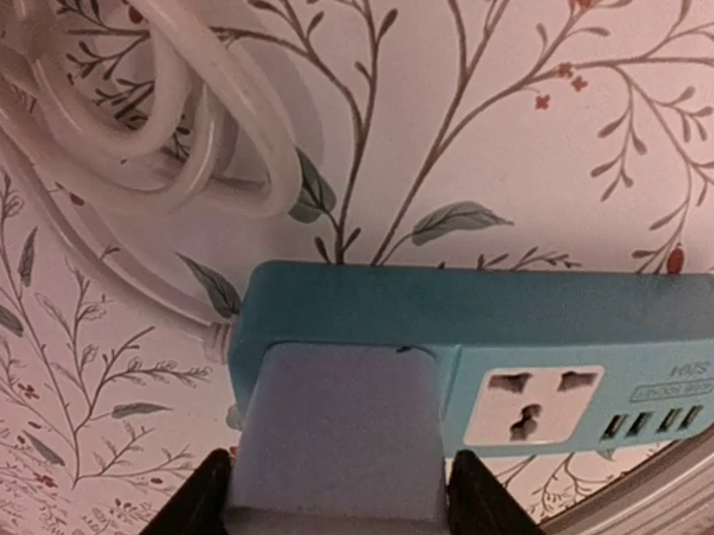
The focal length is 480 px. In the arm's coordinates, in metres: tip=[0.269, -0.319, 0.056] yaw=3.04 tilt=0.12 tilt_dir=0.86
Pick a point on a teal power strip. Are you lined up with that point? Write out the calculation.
Teal power strip: pixel (558, 362)
Going straight down, the gripper lands at: (341, 476)
Error right in the image ≈ 0.052 m
Error up in the image ≈ 0.011 m
Image right, in the arm's axes = (cos(yaw), sin(yaw)) = (cos(3.04), sin(3.04)) = (-0.995, 0.101)
Image up, in the arm's axes = (-sin(yaw), cos(yaw)) = (-0.101, -0.995)
Move = error right × image right + error up × image up = 0.052 × (-0.995, 0.101) + 0.011 × (-0.101, -0.995) = (-0.053, -0.006) m
Goal = tip + move = (0.269, -0.319) + (-0.053, -0.006) = (0.216, -0.325) m
Distance to move = √((-0.053)² + (-0.006)²) = 0.053 m
Lined up (within 0.02 m)? 0.053 ≥ 0.02, so no
